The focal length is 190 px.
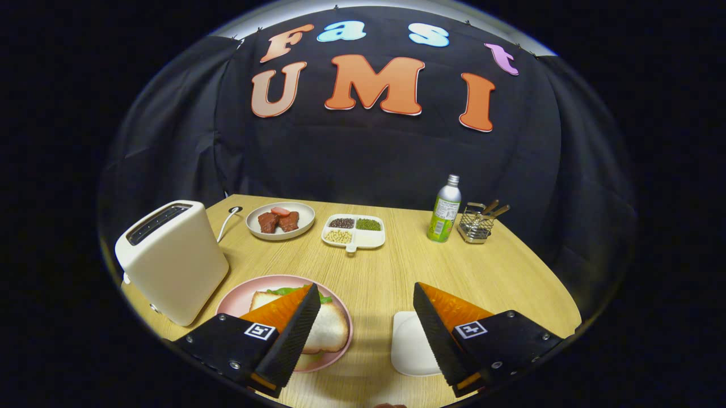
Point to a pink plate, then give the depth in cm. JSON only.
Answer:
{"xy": [237, 298], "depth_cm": 21.7}

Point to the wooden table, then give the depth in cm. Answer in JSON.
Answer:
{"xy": [385, 272], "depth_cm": 37.1}

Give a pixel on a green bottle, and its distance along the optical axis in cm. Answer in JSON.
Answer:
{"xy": [443, 211], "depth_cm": 45.3}

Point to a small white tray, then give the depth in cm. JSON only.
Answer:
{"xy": [410, 343], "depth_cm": 19.5}

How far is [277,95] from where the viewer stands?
616mm

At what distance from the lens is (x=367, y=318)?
9.85 inches

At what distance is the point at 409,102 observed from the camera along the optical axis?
58.1 cm

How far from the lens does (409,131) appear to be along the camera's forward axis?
2.131ft

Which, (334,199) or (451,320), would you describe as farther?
(334,199)

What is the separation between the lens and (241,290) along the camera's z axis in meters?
0.230

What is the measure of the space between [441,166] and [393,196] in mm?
251

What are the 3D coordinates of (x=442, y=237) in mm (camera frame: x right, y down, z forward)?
(207, 82, 487)

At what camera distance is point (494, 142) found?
598 millimetres

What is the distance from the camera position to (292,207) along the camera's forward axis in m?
0.599

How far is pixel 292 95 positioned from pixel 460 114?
714 millimetres

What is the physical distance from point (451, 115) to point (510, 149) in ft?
1.052

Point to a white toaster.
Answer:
(170,260)

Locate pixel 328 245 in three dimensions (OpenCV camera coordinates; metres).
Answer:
(-0.099, 0.098, 0.452)

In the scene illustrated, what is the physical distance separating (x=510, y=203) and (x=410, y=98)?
69.9cm

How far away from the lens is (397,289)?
1.057ft

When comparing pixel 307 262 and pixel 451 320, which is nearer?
pixel 451 320

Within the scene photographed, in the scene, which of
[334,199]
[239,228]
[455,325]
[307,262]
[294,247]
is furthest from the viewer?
[334,199]
